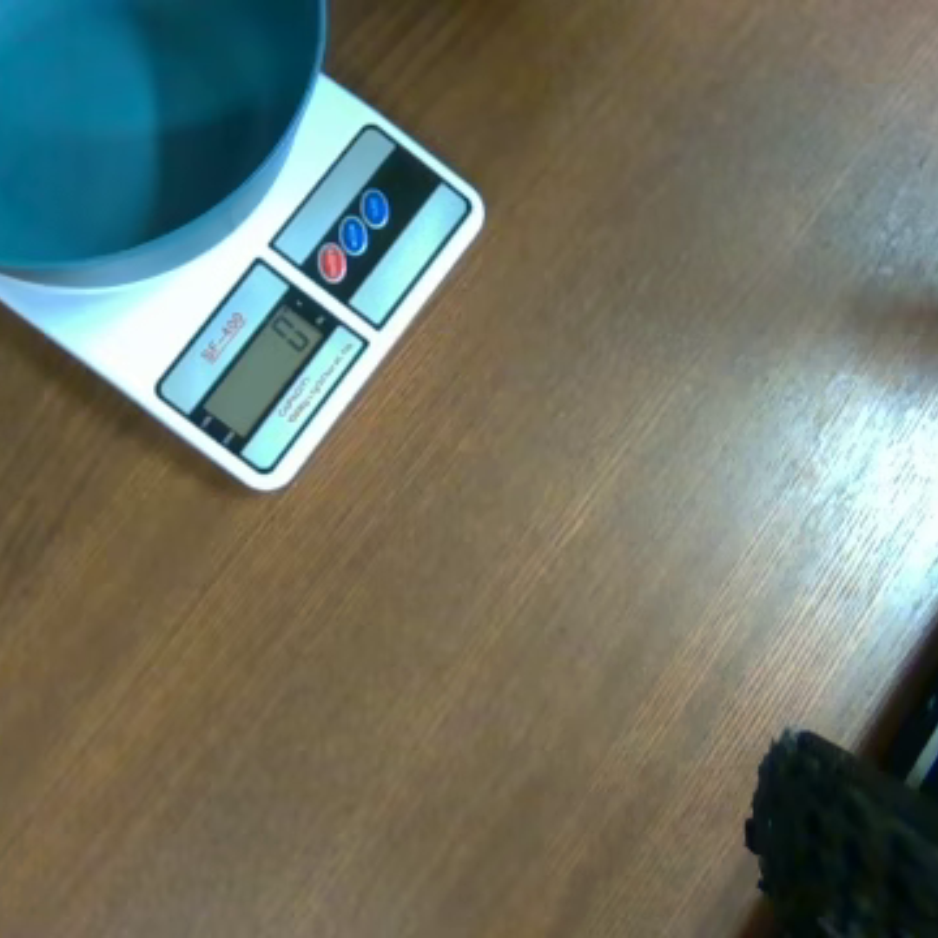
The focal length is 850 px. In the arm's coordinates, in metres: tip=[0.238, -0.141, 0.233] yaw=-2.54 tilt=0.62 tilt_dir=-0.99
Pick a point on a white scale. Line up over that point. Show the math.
White scale: at (241, 342)
Spot straight below the gripper: (363, 655)
Offset right in the image ~ -0.049 m
Offset up in the image ~ 0.121 m
Image right, in the arm's axes = (cos(yaw), sin(yaw)) = (cos(-2.54), sin(-2.54)) = (-0.824, -0.566)
Image up, in the arm's axes = (-sin(yaw), cos(yaw)) = (0.566, -0.824)
Move = offset right * image right + offset up * image up = -0.049 * (-0.824, -0.566) + 0.121 * (0.566, -0.824) = (0.109, -0.072) m
Goal = tip + move = (0.238, -0.141) + (0.109, -0.072) = (0.347, -0.213) m
Length of the move = sqrt(0.109**2 + (-0.072)**2) = 0.131 m
Lined up before moving (within 0.02 m)? 0.131 >= 0.02, so no
